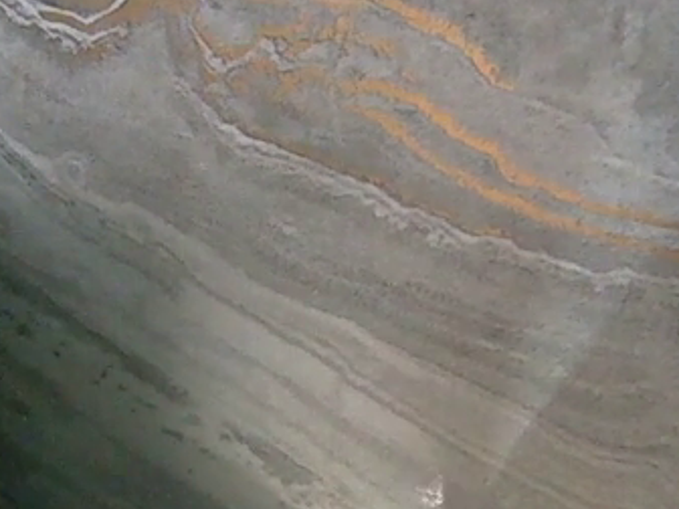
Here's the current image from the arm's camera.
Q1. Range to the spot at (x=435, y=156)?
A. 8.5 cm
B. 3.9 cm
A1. A

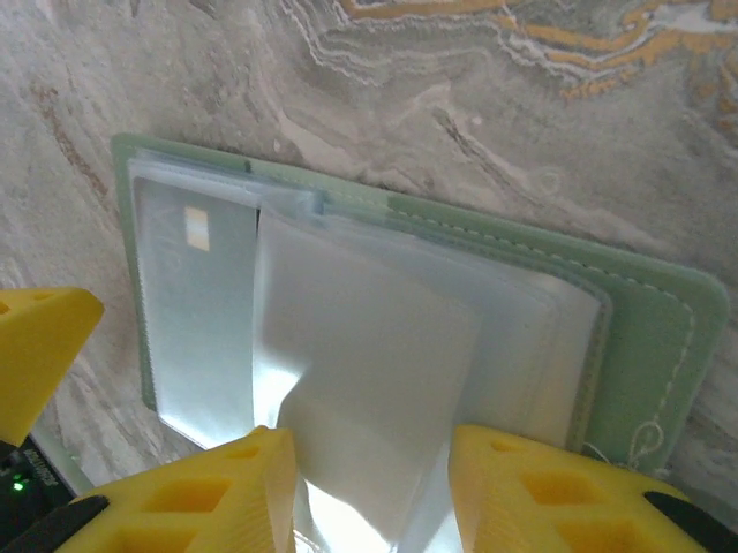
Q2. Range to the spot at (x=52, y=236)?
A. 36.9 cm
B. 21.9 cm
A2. B

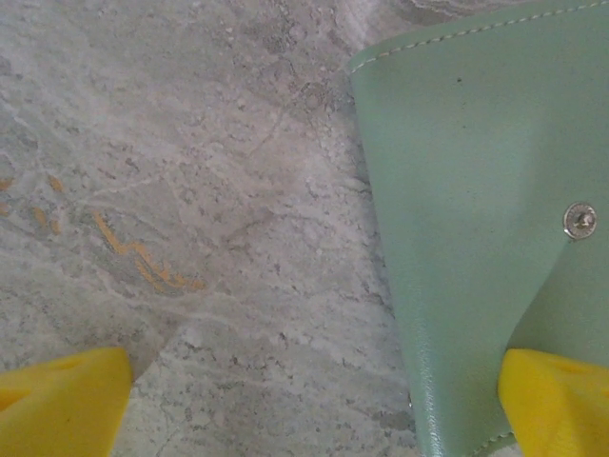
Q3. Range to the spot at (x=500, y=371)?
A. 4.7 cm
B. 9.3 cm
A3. B

